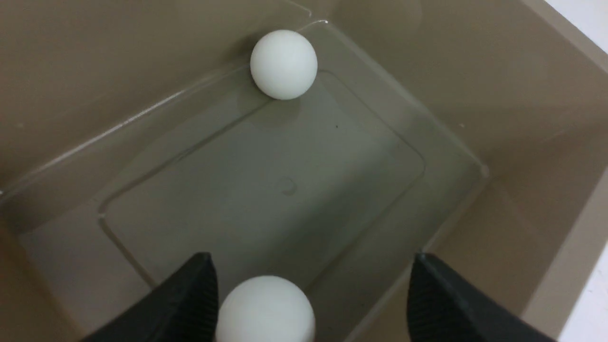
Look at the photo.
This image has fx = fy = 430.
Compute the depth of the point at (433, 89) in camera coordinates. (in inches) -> The camera is 11.5 in from the point at (433, 89).
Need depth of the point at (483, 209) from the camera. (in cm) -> Around 25.4 cm.
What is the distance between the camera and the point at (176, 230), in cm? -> About 20.5 cm from the camera.
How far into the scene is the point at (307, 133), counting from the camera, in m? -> Approximately 0.256 m.
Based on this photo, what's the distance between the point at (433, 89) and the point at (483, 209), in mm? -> Roughly 89 mm in a straight line.
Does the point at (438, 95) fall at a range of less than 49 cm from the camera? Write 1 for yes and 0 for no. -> 1
